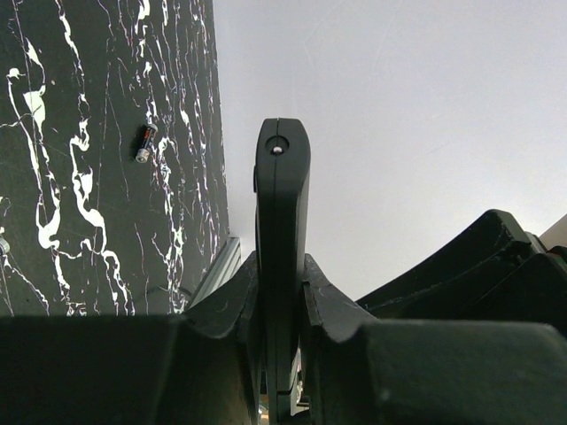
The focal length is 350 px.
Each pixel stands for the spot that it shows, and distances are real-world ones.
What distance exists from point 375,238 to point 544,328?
28.49 inches

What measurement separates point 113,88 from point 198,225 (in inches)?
9.77

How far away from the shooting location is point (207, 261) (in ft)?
1.79

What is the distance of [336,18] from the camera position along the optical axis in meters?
0.60

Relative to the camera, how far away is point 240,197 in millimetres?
711

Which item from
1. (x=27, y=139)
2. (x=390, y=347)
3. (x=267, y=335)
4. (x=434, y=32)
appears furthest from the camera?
(x=434, y=32)

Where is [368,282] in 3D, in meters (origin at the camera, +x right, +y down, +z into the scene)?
(0.185, 0.149, 0.768)

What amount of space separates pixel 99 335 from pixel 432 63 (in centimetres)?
71.0

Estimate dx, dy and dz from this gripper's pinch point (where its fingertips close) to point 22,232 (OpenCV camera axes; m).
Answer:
(-0.146, -0.010, 0.043)

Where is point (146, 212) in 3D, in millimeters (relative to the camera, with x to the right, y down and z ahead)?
(-136, -4, 340)

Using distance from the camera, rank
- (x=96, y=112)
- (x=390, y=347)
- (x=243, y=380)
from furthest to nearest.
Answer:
(x=96, y=112)
(x=243, y=380)
(x=390, y=347)

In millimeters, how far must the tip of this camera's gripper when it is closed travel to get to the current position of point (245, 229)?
608

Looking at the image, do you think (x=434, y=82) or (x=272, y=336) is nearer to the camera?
(x=272, y=336)

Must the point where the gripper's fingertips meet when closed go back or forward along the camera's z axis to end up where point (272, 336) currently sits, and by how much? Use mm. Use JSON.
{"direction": "back", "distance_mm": 38}

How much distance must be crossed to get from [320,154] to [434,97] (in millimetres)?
234

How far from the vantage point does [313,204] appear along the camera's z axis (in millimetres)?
720

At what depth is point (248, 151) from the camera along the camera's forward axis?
2.255 ft

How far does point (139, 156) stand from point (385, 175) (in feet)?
1.66

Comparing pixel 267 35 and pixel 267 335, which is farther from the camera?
pixel 267 35

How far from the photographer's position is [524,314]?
0.464 ft

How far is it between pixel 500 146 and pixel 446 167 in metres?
0.10

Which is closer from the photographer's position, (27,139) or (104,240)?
(27,139)

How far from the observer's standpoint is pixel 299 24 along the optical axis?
0.61 metres

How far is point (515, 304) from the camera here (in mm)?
147

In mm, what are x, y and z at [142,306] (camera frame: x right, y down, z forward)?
(-138, 88, 332)

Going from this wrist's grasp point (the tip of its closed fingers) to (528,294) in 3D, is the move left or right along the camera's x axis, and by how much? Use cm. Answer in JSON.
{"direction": "right", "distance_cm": 10.4}

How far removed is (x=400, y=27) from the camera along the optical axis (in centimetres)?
60.3
